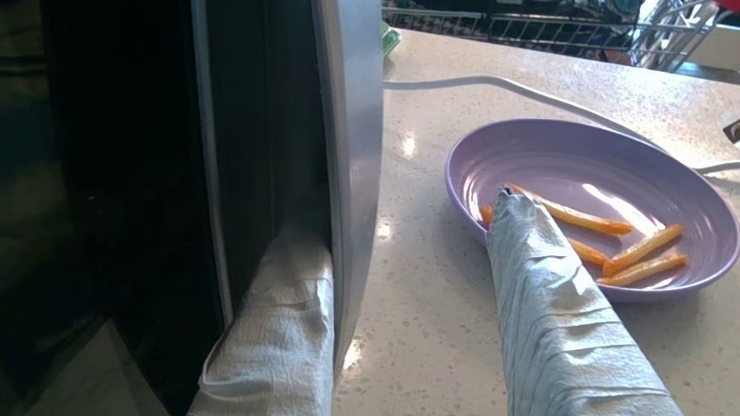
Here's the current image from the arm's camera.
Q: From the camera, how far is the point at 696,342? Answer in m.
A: That's 0.328 m.
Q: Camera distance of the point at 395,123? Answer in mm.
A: Approximately 499 mm.
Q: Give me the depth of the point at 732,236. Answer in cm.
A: Somewhere near 35.9 cm.
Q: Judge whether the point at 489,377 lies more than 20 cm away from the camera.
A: Yes
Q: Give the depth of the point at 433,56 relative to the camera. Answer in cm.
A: 60.7 cm from the camera.
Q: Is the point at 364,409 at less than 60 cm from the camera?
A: Yes
